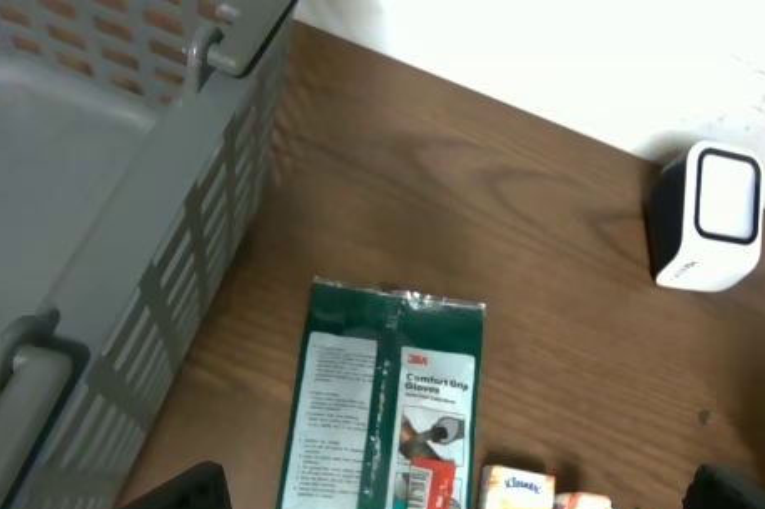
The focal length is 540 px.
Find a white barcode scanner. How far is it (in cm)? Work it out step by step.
Position in the image: (707, 207)
Edges: (704, 142), (704, 291)
Apparent size = 291 - 142 = 149 px
Real size: about 14.1 cm
Distance from the camera = focal length * real size / apparent size = 540 * 14.1 / 149 = 51.1 cm
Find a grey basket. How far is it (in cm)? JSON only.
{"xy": [94, 100], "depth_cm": 40.9}
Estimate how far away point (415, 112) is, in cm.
52.4
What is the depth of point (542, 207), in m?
0.527
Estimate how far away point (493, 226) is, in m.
0.502
